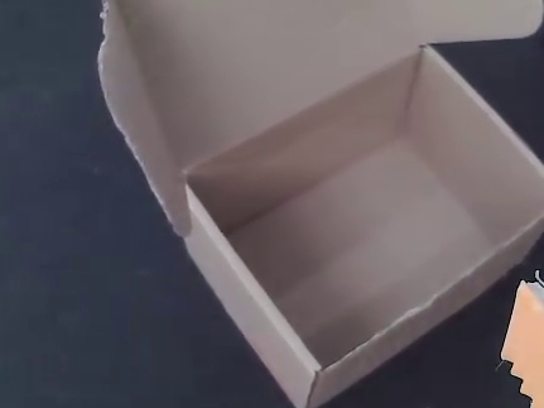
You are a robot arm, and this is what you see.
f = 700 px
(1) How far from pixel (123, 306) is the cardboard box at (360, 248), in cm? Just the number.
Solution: 15.1
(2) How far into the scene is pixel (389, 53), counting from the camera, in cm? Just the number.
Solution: 39.6
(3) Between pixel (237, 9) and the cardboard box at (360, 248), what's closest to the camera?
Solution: pixel (237, 9)
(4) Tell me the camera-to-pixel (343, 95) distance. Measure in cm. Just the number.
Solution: 39.7
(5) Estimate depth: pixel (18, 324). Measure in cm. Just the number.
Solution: 40.3
